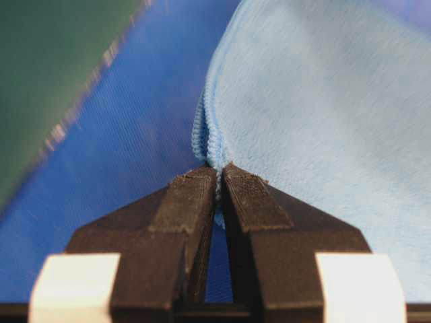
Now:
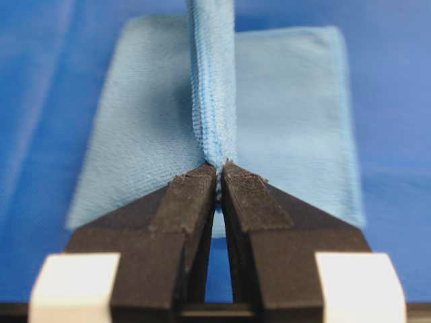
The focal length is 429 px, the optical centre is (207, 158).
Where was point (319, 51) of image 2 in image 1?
out of view
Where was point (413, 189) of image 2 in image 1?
out of view
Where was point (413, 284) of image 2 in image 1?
out of view
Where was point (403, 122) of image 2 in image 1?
out of view
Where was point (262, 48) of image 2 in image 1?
out of view
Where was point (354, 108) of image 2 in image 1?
out of view
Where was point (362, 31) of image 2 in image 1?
out of view
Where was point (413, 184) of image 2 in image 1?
out of view
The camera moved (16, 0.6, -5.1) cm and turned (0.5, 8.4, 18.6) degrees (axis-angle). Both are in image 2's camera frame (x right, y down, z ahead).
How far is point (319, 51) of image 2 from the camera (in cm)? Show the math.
Same point in image 1: out of view, so can't triangulate
Depth: about 26.8 cm
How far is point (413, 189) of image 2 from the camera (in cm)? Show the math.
Same point in image 1: out of view, so can't triangulate
Depth: about 23.0 cm
